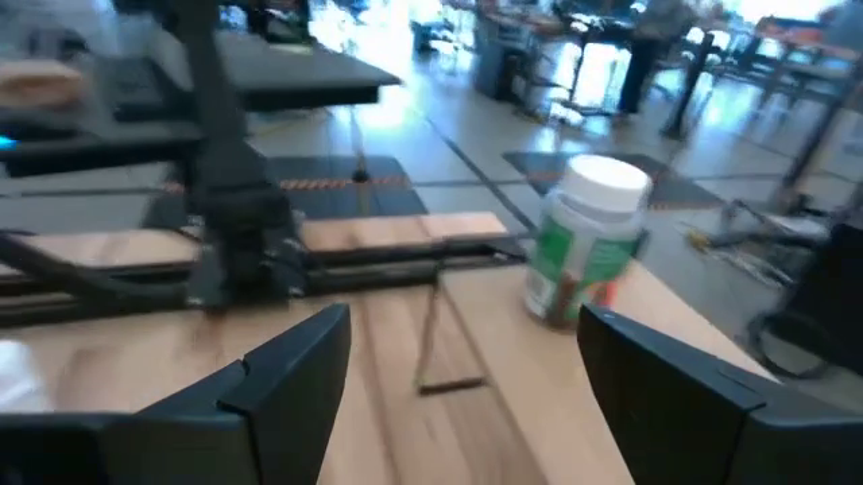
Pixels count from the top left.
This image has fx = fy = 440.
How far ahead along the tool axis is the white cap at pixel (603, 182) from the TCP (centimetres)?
16.3 cm from the fingertips.
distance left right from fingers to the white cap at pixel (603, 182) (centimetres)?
9.4 cm to the right, roughly.
